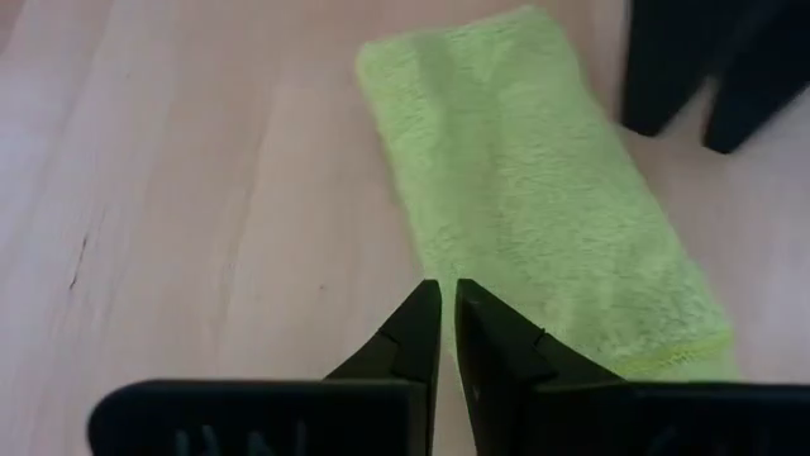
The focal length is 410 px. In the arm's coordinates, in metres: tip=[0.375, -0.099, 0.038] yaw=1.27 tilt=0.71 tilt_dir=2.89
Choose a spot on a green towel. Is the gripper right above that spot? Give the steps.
Green towel: pixel (538, 221)
Spot straight below the gripper: (441, 326)
Offset right in the picture ≈ 0.034 m
Offset up in the picture ≈ 0.033 m
Picture right, in the arm's axes = (cos(yaw), sin(yaw)) = (cos(1.27), sin(1.27)) = (0.296, 0.955)
Picture up, in the arm's axes = (-sin(yaw), cos(yaw)) = (-0.955, 0.296)
Move = offset right × picture right + offset up × picture up = 0.034 × (0.296, 0.955) + 0.033 × (-0.955, 0.296) = (-0.021, 0.042) m
Goal = tip + move = (0.375, -0.099) + (-0.021, 0.042) = (0.354, -0.057) m
Distance to move = √((-0.021)² + 0.042²) = 0.047 m
Lined up (within 0.02 m)? 0.047 ≥ 0.02, so no
